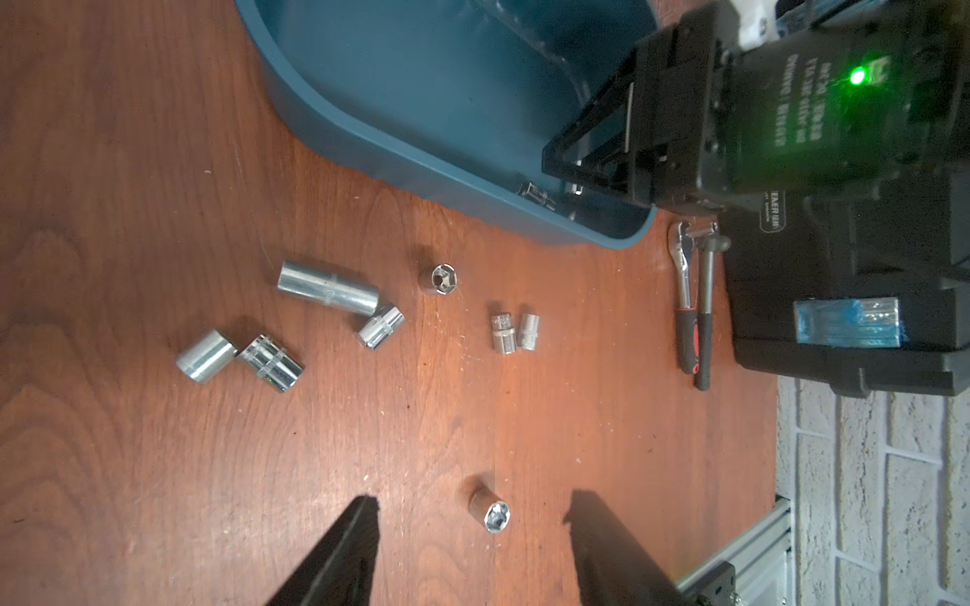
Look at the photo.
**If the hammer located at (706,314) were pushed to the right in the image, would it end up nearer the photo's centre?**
no

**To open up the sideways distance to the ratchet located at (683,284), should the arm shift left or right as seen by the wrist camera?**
left

